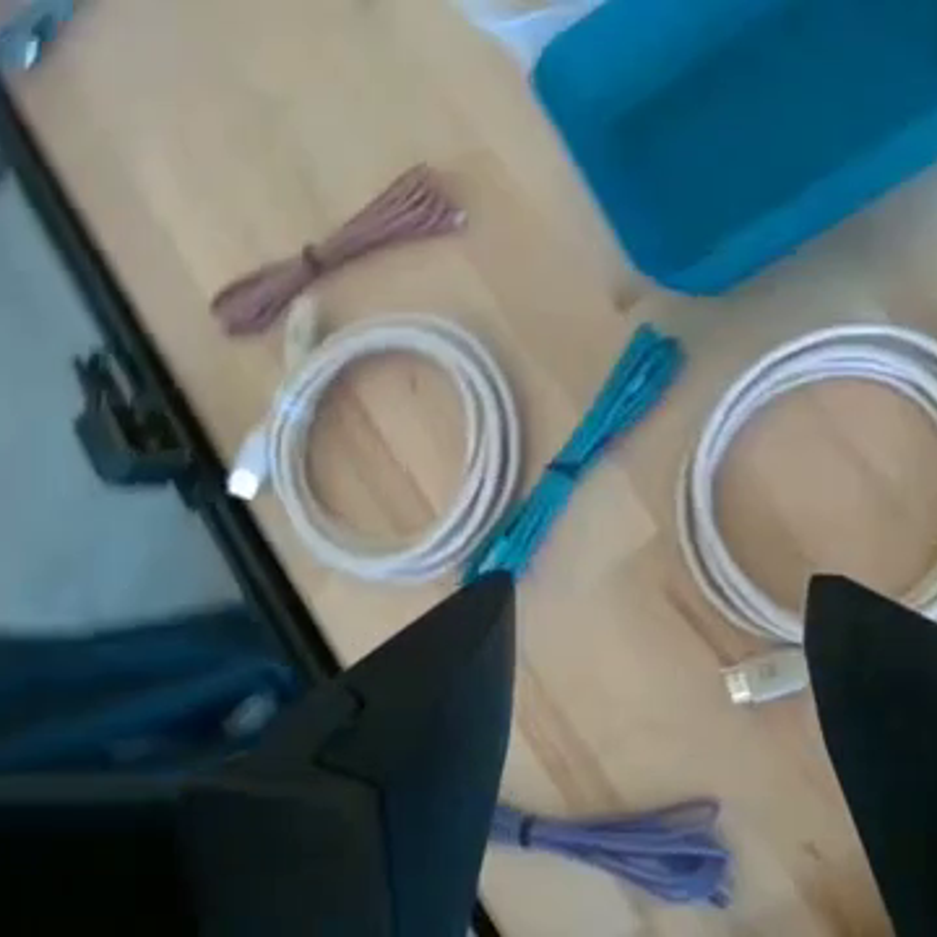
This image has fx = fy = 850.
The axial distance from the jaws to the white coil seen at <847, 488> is 10 in.
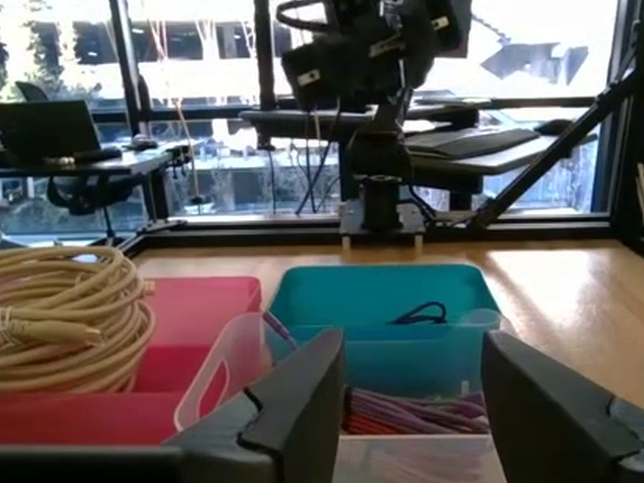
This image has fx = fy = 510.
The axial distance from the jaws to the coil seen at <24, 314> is 8 in.
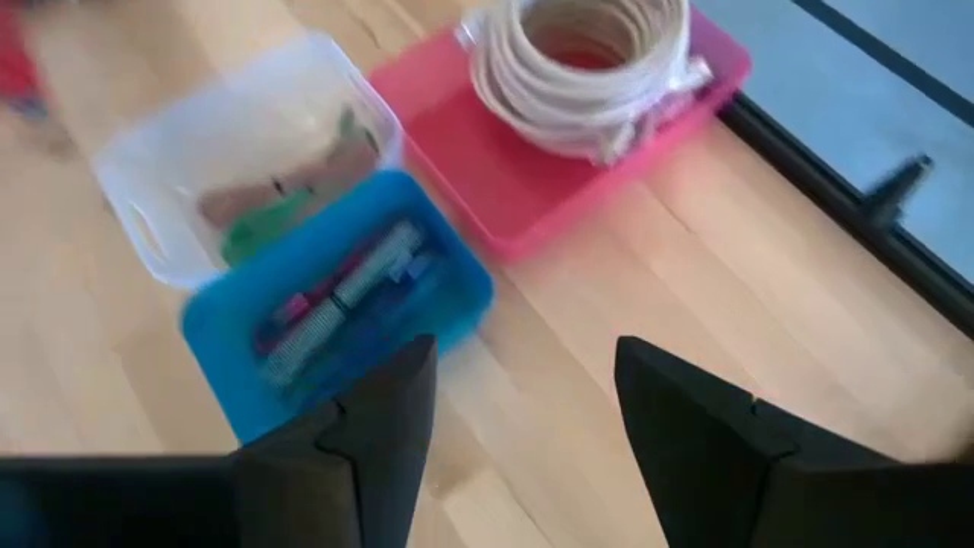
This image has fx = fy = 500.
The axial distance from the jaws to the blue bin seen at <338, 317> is 9 in.
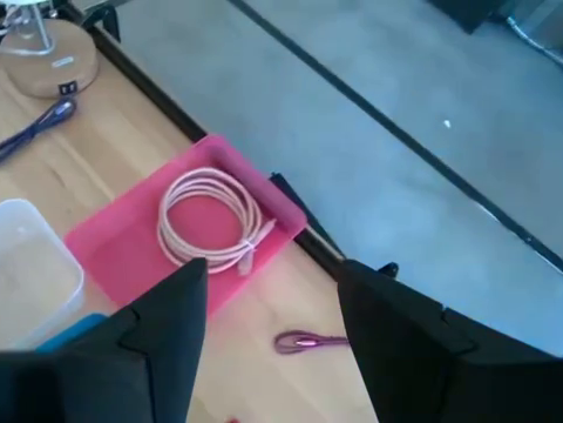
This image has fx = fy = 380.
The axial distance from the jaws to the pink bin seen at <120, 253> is 14 in.
